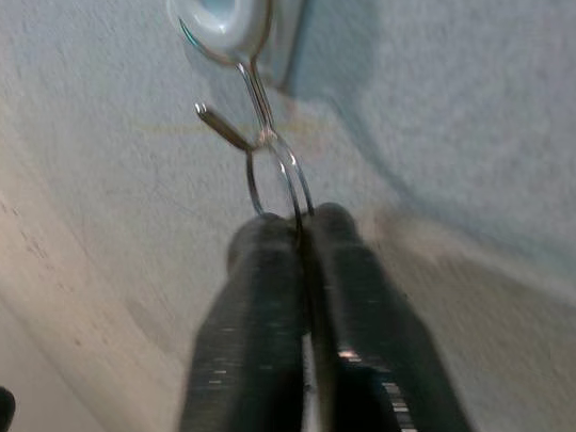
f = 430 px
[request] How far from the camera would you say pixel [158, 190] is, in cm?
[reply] That's 18.8 cm.
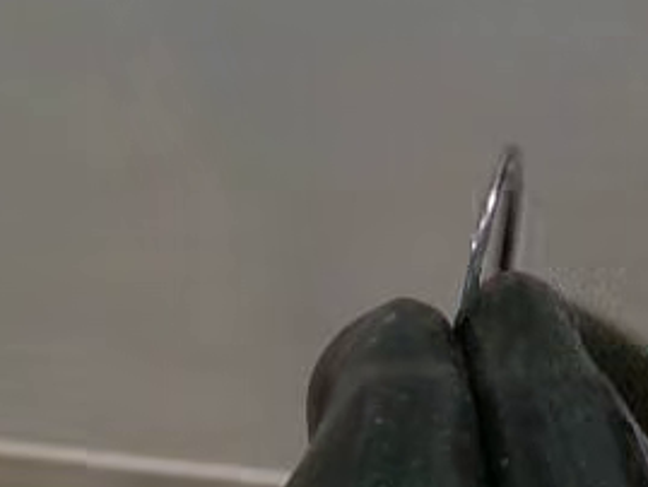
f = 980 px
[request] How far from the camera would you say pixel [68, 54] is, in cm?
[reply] That's 96.2 cm.
